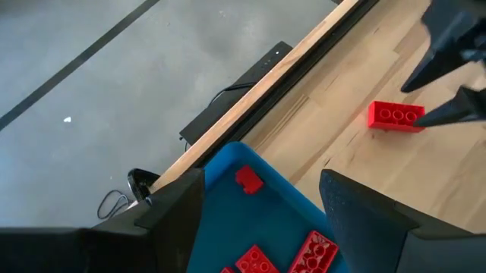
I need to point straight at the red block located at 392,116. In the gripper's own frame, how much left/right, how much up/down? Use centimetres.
Move the gripper 18.4 centimetres to the right and 2.7 centimetres down.

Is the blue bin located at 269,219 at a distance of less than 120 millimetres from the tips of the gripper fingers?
nope

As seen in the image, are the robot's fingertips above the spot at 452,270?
Yep.

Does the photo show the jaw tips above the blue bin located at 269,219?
Yep.

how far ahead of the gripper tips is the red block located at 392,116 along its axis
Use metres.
About 0.217 metres along the axis.

